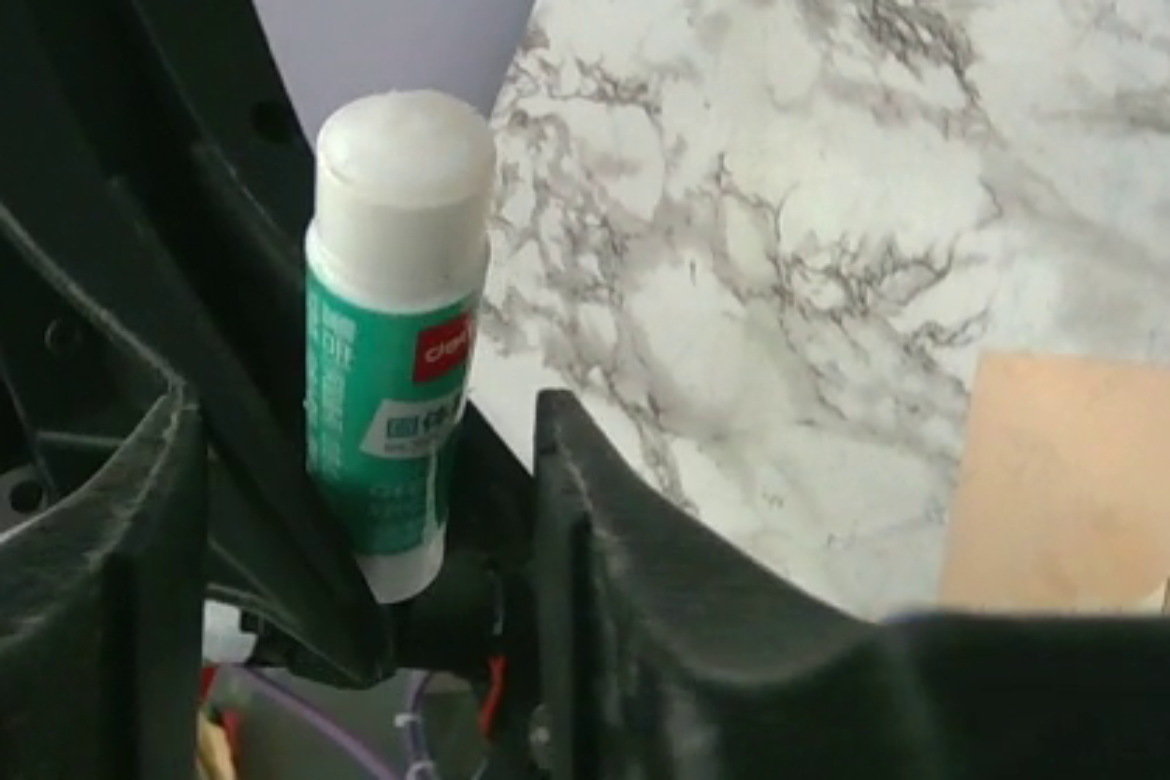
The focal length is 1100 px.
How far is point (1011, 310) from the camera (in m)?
0.372
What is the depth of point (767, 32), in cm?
51.5
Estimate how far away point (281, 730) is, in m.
0.820
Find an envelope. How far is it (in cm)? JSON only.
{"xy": [1120, 486], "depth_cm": 32.5}
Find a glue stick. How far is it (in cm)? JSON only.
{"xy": [405, 180], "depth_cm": 10.4}
